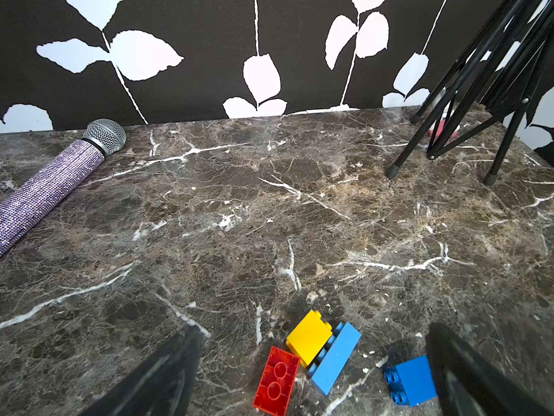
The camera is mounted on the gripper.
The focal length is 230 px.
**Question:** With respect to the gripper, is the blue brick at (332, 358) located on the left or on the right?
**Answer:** right

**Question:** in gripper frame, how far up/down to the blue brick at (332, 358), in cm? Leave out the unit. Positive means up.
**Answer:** -14.9

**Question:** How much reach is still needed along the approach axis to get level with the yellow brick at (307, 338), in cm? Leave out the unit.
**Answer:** 9.3

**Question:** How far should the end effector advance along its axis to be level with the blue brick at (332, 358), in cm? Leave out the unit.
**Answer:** 8.0

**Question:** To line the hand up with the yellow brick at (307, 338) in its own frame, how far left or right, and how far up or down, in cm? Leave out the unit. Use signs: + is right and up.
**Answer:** (-0.2, -13.9)

